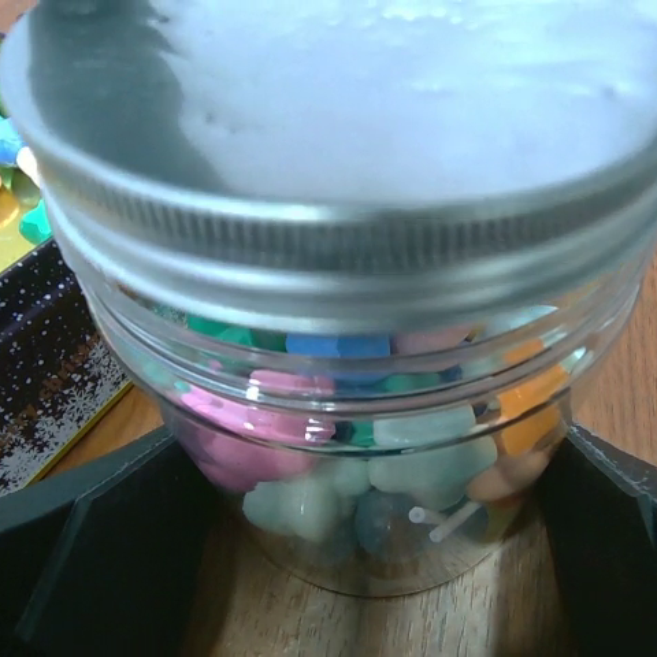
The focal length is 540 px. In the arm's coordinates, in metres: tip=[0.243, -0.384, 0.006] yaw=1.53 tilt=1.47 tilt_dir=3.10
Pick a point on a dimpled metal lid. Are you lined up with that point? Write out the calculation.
Dimpled metal lid: at (141, 108)
Going straight down, the gripper lands at: (380, 420)
Gap right in the picture ≈ -0.016 m
Gap up in the picture ≈ -0.020 m (measured parallel to the ground, though from here the point appears above the landing spot)
Picture right, in the arm's axes = (cos(yaw), sin(yaw)) = (cos(1.53), sin(1.53)) = (0.041, 0.999)
Picture up, in the arm's axes = (-sin(yaw), cos(yaw)) = (-0.999, 0.041)
Move = gap right × picture right + gap up × picture up = -0.016 × (0.041, 0.999) + (-0.020) × (-0.999, 0.041) = (0.019, -0.017) m
Goal = tip + move = (0.243, -0.384) + (0.019, -0.017) = (0.262, -0.401) m
Distance to move = √(0.019² + (-0.017)²) = 0.025 m
Lined up (within 0.02 m)? 0.025 ≥ 0.02, so no
